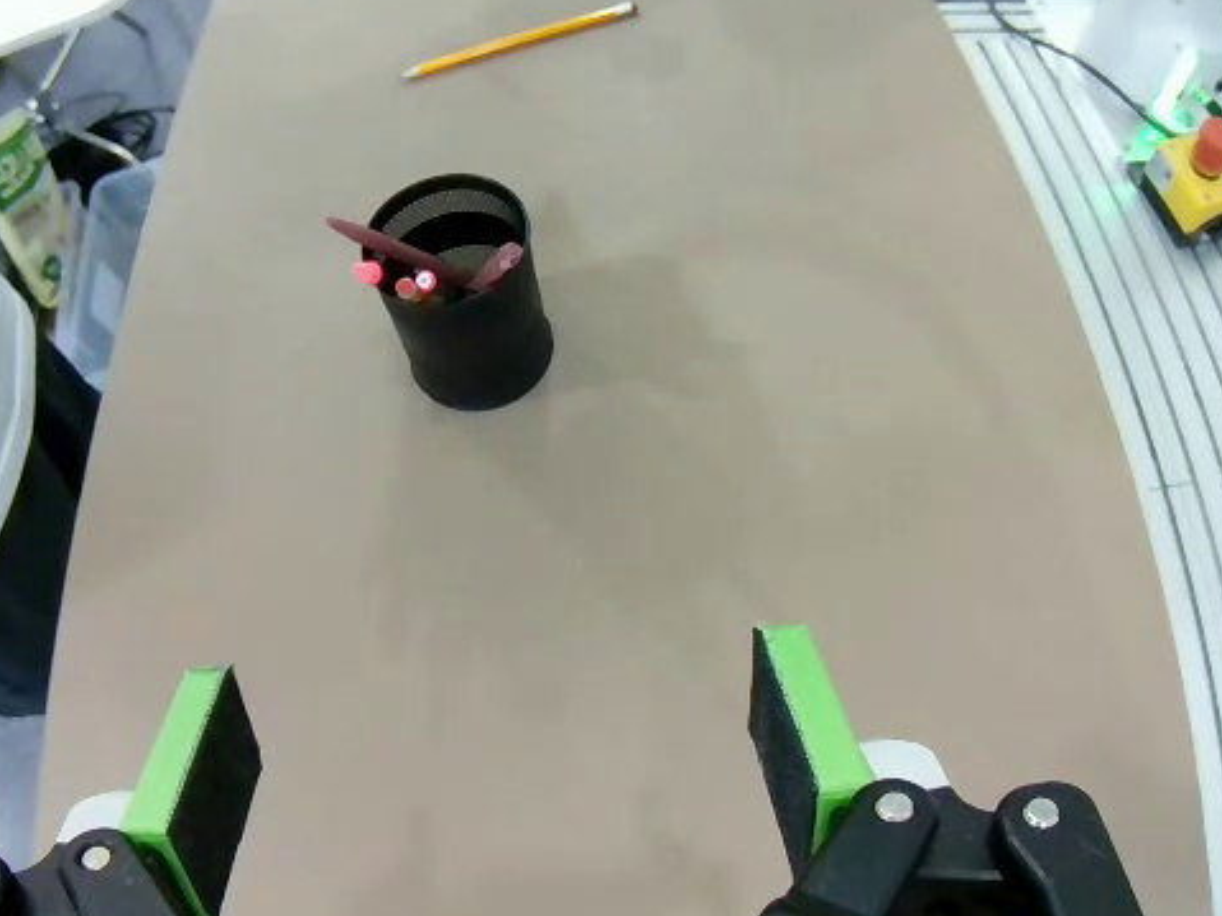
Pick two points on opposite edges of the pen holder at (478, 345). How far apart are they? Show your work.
Actual size ≈ 12.4 cm
Opposite edges: (422, 181), (511, 398)
Apparent size = √((511 − 422)² + (398 − 181)²) = 235 px
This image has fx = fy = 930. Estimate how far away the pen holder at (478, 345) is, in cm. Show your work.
Depth = focal length × actual size / apparent size = 930 × 12.4 / 235 = 49.1 cm
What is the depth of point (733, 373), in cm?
48.9
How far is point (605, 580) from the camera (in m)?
0.45
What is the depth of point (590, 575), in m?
0.45
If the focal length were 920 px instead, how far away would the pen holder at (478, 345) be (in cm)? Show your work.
Depth = focal length × actual size / apparent size = 920 × 12.4 / 235 = 48.5 cm
